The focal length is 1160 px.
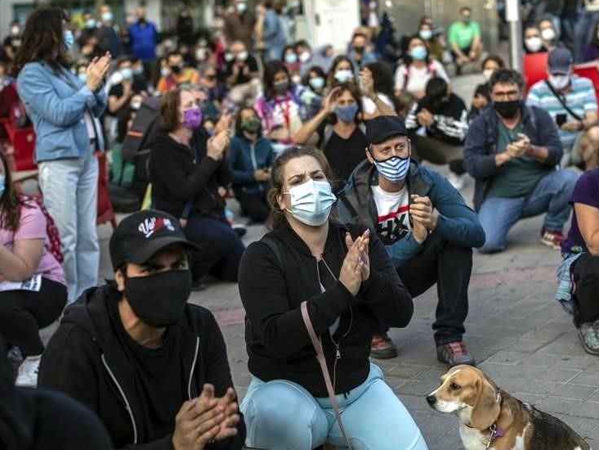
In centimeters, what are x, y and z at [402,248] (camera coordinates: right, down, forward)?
(56, 13, 634)

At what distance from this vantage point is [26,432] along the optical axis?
2427mm

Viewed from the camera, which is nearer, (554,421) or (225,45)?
(554,421)

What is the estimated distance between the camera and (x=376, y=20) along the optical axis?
2729 cm

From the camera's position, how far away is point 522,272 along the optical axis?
8.19 m

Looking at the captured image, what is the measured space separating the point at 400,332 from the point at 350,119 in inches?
104

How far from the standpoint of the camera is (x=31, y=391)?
8.88 ft

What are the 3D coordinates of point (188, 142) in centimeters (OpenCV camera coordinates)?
(-82, -60, 858)

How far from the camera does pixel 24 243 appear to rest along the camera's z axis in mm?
6501

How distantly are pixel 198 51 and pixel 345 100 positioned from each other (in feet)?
44.4

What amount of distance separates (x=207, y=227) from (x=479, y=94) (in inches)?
150

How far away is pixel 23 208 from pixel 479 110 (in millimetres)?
5542

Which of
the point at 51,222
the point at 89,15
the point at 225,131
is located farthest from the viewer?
the point at 89,15

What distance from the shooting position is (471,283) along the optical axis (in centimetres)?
804

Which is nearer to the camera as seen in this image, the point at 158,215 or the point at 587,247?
the point at 158,215

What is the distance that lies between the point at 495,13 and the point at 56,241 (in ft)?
61.8

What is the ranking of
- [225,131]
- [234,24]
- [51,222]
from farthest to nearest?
[234,24] > [225,131] > [51,222]

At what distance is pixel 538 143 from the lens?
28.5 ft

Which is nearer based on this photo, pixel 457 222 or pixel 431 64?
pixel 457 222

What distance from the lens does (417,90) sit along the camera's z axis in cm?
1425

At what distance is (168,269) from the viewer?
12.0 ft

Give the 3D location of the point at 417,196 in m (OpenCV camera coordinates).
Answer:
(0.59, -0.14, 5.86)

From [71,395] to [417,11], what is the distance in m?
21.6
